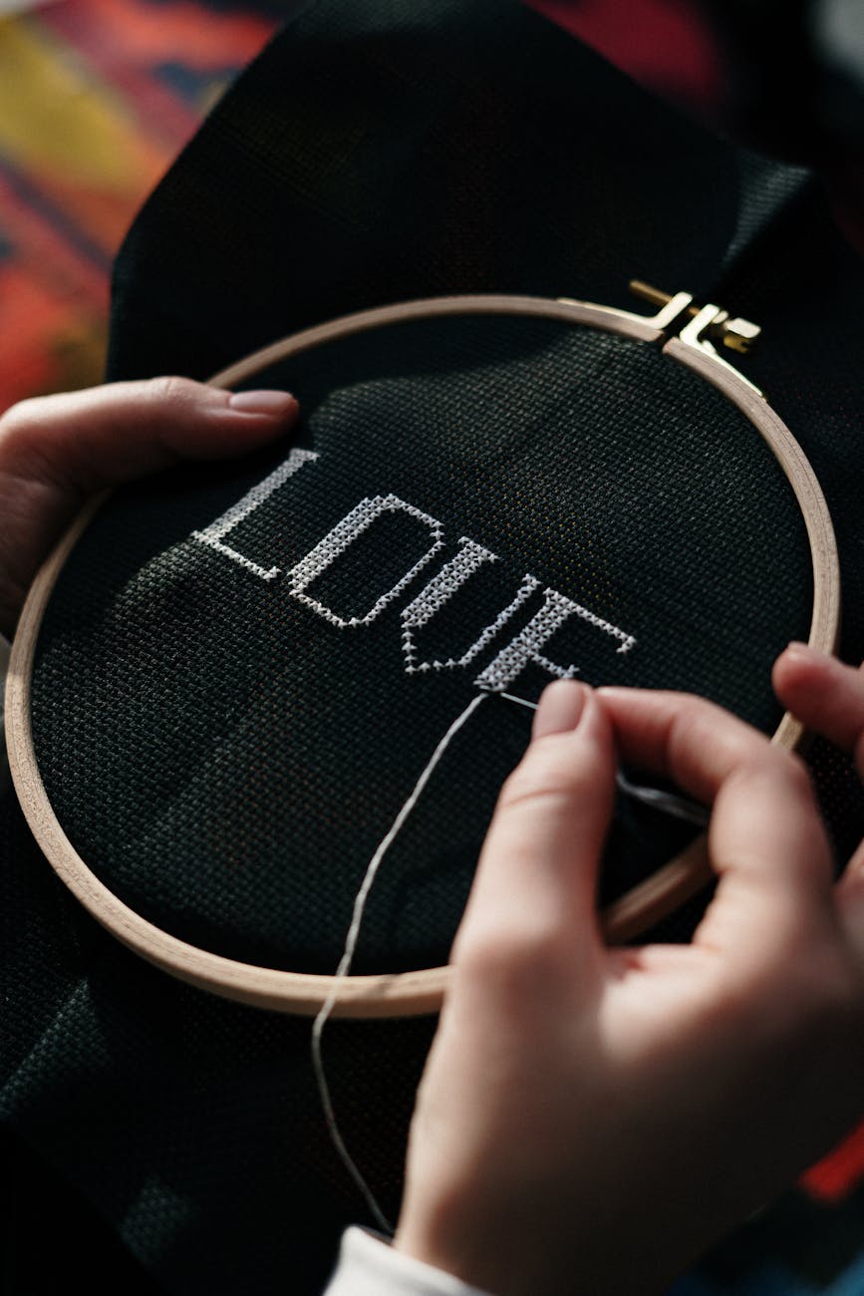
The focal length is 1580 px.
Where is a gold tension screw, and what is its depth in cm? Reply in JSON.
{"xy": [718, 325], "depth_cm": 36.8}
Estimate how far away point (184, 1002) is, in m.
0.327
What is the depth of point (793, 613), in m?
0.323
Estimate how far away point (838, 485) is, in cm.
34.9
